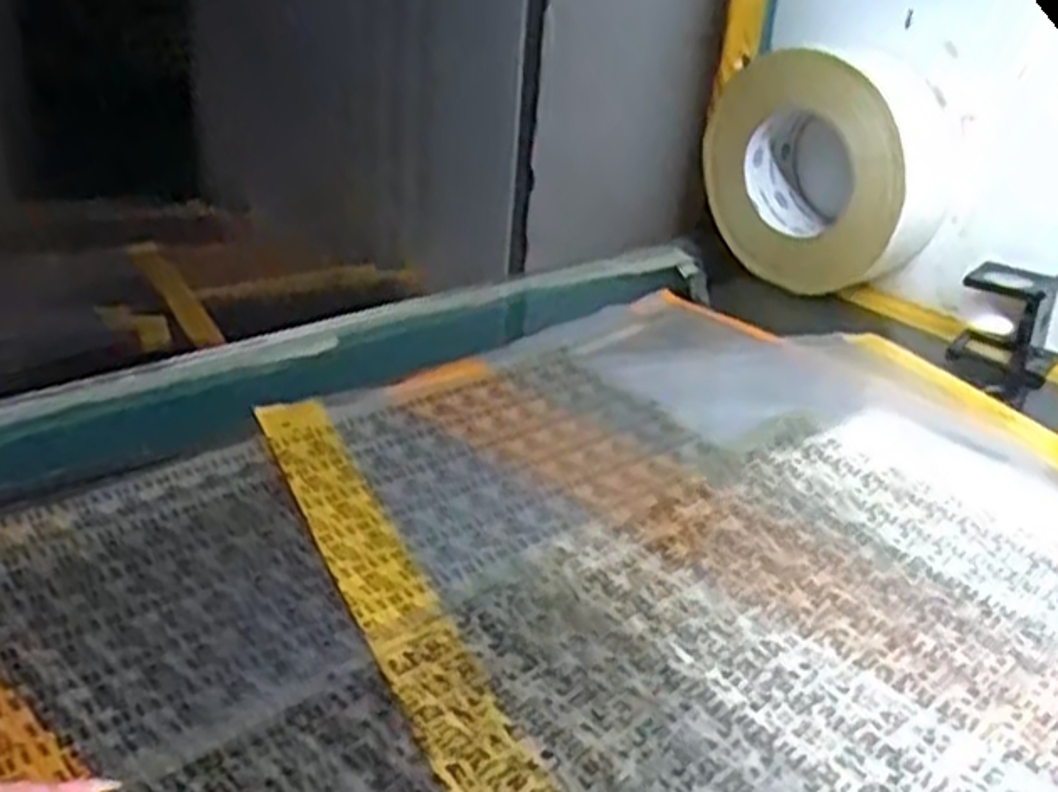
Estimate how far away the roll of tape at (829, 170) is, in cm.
67.0
